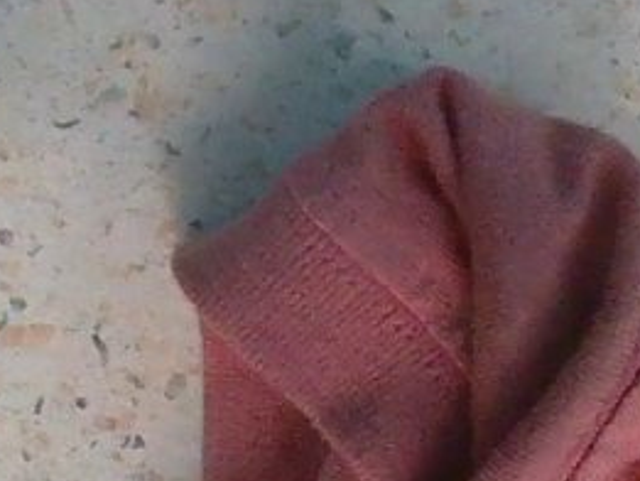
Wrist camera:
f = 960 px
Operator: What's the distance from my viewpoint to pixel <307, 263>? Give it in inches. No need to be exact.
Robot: 4
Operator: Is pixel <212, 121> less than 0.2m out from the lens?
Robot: Yep.
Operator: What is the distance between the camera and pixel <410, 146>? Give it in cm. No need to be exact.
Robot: 11
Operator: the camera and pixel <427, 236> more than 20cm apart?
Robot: Nope.
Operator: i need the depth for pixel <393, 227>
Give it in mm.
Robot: 110
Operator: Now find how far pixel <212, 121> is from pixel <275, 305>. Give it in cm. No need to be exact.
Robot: 3
